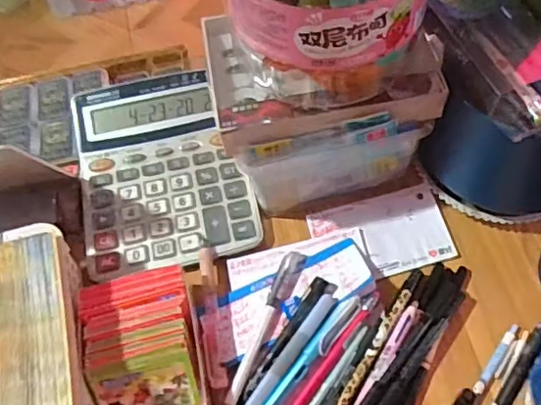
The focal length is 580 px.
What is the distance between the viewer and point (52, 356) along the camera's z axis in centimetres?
43.0

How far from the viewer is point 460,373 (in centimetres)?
47.2

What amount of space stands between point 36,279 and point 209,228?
147 mm

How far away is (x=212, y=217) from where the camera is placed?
1.789 ft

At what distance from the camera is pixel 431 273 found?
50.5cm

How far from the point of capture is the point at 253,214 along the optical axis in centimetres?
54.8

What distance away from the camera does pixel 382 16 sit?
35.0 centimetres

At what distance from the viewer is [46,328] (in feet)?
1.45

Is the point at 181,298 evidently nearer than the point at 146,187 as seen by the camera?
Yes

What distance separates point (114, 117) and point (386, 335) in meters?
0.34

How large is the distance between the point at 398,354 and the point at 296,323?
0.286 ft

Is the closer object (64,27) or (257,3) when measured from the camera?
(257,3)

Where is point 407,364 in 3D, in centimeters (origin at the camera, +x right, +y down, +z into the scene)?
(11.0, 12.9, 45.8)

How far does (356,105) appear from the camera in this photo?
0.45 m

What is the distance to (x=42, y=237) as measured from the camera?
0.47 metres

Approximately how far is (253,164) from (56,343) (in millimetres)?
190

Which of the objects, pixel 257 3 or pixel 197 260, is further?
pixel 197 260

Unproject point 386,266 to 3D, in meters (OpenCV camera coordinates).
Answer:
(0.107, 0.059, 0.521)

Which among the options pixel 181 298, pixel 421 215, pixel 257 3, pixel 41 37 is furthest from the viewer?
pixel 41 37

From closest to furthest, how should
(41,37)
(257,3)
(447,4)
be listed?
(257,3) < (447,4) < (41,37)

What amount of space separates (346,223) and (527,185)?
0.17 metres

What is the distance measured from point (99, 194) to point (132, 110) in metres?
0.09

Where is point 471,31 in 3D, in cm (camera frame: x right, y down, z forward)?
(16.1, -13.7, 43.7)
